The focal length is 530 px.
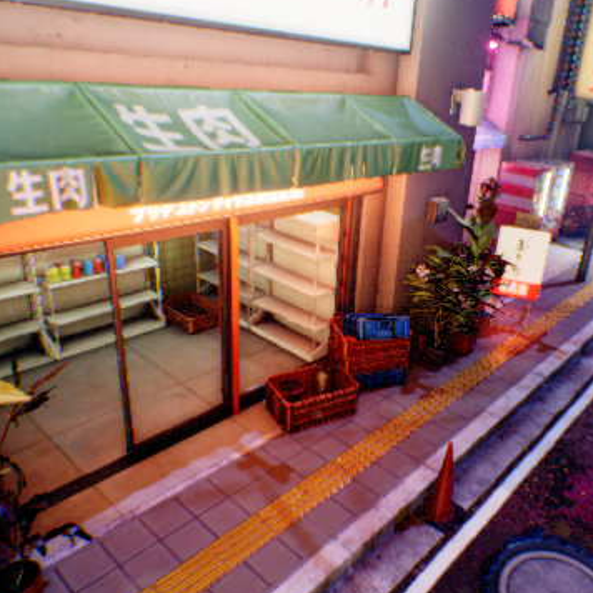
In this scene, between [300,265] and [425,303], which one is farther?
[300,265]

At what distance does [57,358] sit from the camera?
297 inches

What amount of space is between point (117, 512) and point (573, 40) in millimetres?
14145

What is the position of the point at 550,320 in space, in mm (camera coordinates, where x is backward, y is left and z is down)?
(-8864, -4521, 435)

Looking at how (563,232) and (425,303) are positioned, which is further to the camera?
(563,232)

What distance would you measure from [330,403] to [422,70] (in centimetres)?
406

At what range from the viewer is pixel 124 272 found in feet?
25.3

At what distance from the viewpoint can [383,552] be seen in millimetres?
4796

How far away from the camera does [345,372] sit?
21.4 feet

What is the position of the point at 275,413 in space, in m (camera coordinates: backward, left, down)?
(-6.31, 0.20, 1.37)

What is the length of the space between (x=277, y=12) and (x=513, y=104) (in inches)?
343

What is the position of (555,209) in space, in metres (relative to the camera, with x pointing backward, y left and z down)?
(-13.18, -6.87, -2.31)

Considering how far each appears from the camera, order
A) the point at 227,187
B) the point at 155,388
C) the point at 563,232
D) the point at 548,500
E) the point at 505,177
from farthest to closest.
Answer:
the point at 563,232, the point at 505,177, the point at 155,388, the point at 548,500, the point at 227,187

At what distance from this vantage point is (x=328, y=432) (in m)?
6.08

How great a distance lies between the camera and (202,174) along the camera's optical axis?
3.79 m

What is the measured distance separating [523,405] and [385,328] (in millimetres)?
2372

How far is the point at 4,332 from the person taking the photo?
715 centimetres

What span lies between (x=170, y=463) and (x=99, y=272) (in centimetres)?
304

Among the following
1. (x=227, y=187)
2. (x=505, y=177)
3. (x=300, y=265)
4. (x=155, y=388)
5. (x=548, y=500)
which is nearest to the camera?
(x=227, y=187)

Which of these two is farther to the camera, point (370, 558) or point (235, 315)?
point (235, 315)

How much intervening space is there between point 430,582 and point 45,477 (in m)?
3.72

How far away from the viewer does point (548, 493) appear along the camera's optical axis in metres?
5.40

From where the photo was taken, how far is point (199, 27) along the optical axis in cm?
434
